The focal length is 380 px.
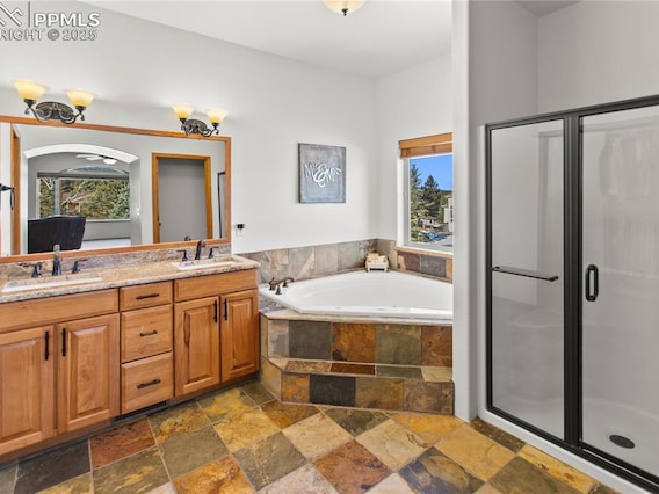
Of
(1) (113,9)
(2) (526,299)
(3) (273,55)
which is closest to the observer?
(2) (526,299)

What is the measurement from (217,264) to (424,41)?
263 cm

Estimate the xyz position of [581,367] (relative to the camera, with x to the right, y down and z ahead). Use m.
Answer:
(1.35, 0.65, 2.07)

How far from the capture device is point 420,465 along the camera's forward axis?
2.04 metres

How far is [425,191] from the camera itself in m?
4.20

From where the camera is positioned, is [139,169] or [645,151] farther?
[139,169]

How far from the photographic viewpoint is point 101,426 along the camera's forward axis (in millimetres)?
2379

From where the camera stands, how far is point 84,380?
2.24 m

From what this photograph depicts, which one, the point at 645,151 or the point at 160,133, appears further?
the point at 160,133

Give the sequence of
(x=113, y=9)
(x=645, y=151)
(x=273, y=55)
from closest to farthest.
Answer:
(x=645, y=151) → (x=113, y=9) → (x=273, y=55)

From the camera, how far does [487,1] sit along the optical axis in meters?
2.45

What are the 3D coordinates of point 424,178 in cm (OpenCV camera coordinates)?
(103, -75, 420)

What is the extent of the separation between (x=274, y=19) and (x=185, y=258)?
6.56 feet

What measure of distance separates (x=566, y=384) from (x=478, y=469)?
67cm

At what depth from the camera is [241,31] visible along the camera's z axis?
3.17m

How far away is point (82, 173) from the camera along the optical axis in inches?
108

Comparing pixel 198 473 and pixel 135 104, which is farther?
pixel 135 104

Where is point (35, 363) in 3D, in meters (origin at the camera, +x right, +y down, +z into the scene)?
(-1.61, 0.64, 2.08)

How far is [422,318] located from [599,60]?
209 cm

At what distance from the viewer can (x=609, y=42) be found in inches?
98.8

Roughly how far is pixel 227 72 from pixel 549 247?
2907mm

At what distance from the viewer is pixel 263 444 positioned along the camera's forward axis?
7.32ft

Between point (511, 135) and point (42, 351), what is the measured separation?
2970 mm
